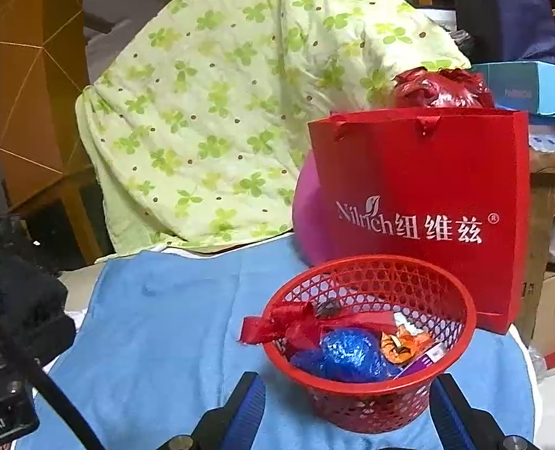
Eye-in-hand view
In this image, the spot at <123, 168> is behind the spot at <304, 436> by roughly 89.6 cm.
The range from the camera to the spot at <100, 373> is 60.1 cm.
The real-world distance between the spot at <100, 373> and the spot at <304, 436> is approximately 49.4 cm.
The spot at <468, 348> has a depth from the camera of 40.6 cm.
Seen from the camera, of the spot at <432, 183> and the spot at <154, 130> the further one is the spot at <154, 130>.
